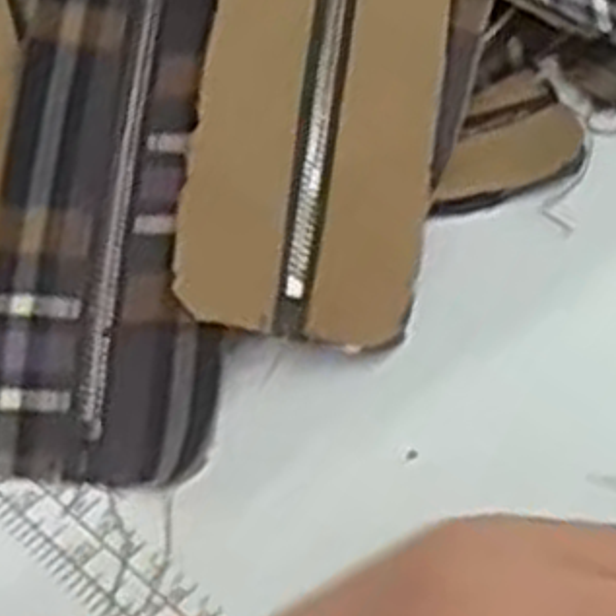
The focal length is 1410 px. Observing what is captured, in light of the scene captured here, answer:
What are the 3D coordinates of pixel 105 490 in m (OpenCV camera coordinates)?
(-0.054, 0.049, 0.379)

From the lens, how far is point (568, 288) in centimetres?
40.5

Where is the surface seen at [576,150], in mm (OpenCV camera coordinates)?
(84, -49, 438)

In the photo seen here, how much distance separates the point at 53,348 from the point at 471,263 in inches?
4.78

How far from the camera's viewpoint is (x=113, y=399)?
38.6cm

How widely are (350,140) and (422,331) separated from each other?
2.33 inches

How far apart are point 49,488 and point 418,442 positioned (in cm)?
10.0

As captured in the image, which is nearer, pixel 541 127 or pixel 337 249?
pixel 337 249

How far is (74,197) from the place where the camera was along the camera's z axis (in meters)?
0.402

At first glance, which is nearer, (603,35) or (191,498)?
(191,498)

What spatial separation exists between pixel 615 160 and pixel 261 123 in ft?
0.376

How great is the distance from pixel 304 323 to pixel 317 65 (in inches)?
3.07

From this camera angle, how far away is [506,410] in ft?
1.251

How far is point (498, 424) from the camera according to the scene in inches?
14.93

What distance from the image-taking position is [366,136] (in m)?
0.407

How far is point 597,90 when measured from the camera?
0.462 m

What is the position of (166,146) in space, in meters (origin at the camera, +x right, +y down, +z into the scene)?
(-0.040, -0.046, 0.404)

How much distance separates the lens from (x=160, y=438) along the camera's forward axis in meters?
0.381

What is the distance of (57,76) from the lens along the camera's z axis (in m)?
0.414

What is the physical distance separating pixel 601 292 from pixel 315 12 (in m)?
0.118

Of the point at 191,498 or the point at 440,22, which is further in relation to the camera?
the point at 440,22
